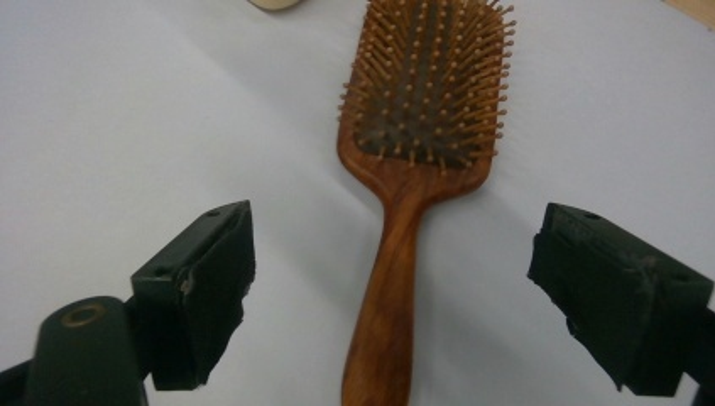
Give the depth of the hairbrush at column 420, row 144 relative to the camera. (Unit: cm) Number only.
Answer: 18.0
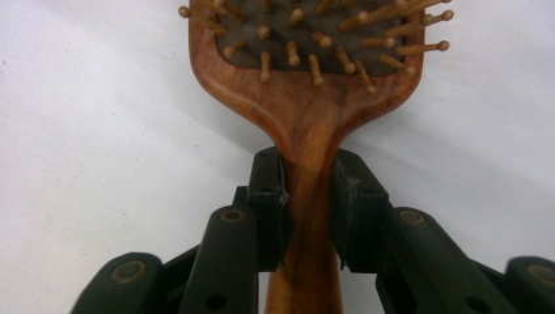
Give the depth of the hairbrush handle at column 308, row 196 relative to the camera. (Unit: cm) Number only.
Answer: 8.1
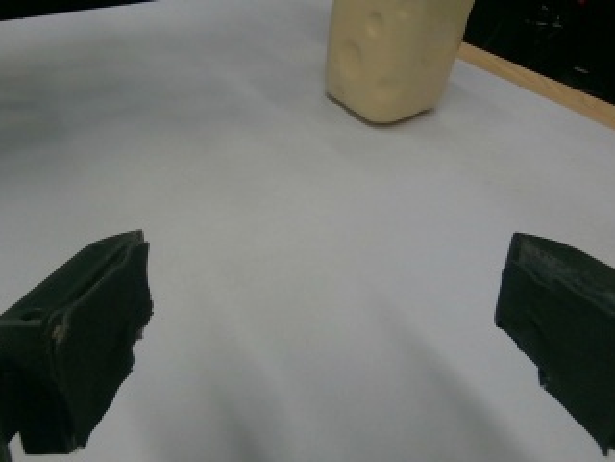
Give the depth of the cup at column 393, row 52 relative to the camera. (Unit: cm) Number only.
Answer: 29.8
